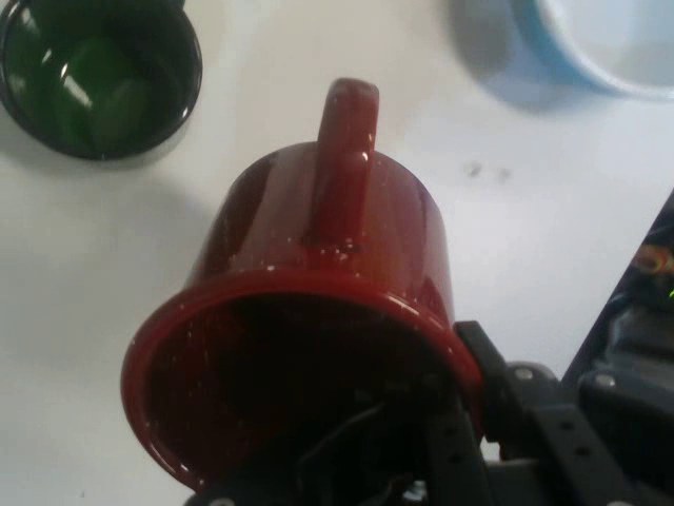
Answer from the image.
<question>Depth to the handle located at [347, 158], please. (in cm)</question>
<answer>14.1 centimetres</answer>
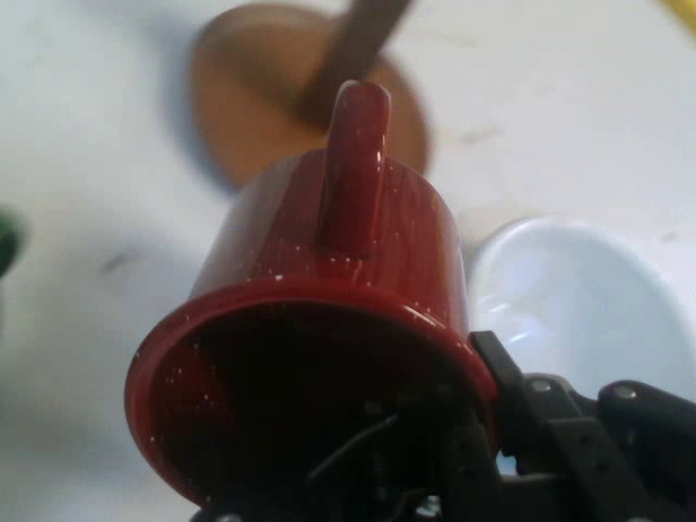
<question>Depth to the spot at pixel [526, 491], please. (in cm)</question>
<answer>10.8 centimetres</answer>
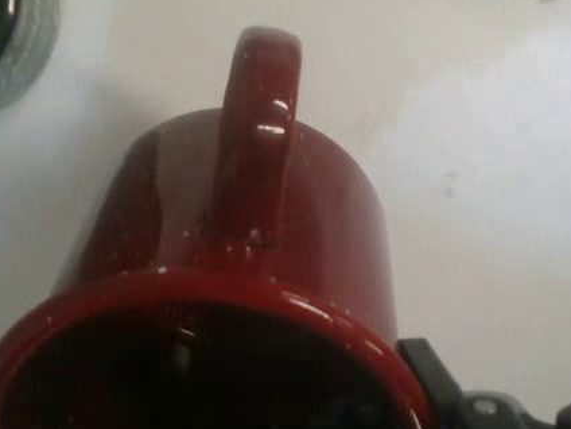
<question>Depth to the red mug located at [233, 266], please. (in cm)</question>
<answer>13.5 centimetres</answer>
